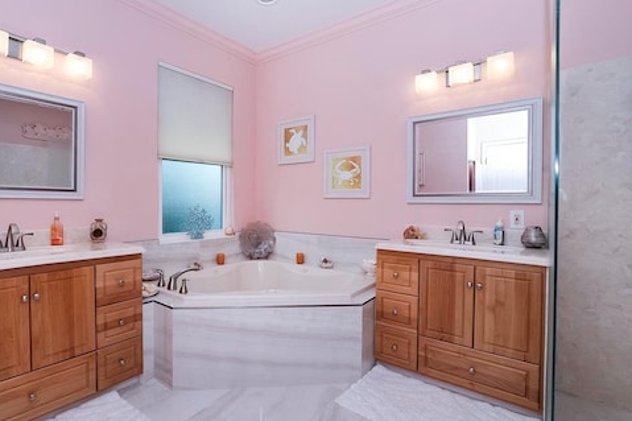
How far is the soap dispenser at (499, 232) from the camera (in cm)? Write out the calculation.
Edge pixels: (500, 218), (500, 246)
True size ~ 17.9 cm
Size in the image = 246 - 218 = 28 px
Focal length ~ 350 px
Depth = focal length * true size / size in the image = 350 * 17.9 / 28 = 223.7 cm
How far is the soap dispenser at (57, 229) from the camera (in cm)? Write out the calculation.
Edge pixels: (57, 213), (57, 246)
True size ~ 21.3 cm
Size in the image = 246 - 213 = 33 px
Depth = focal length * true size / size in the image = 350 * 21.3 / 33 = 225.9 cm
